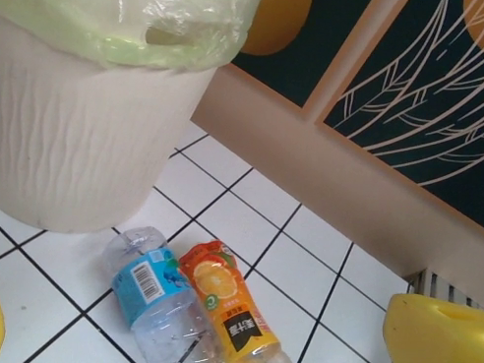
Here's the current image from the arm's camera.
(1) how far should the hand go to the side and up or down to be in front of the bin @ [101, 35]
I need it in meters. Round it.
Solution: left 0.06m, up 0.04m
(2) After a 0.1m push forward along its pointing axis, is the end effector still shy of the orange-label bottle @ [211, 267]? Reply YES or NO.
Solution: YES
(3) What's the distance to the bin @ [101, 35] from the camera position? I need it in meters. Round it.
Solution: 0.26m
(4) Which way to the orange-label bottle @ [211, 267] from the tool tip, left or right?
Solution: right
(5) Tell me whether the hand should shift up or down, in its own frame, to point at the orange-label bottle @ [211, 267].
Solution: down
